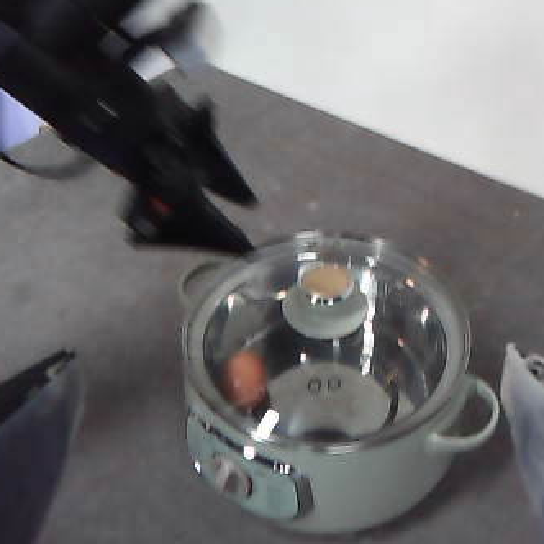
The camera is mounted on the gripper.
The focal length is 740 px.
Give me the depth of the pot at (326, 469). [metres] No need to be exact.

approximately 0.54 metres

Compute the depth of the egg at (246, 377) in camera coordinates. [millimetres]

approximately 653 millimetres

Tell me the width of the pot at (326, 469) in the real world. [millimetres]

approximately 246 millimetres

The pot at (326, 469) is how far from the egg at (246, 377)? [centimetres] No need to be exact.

approximately 14 centimetres

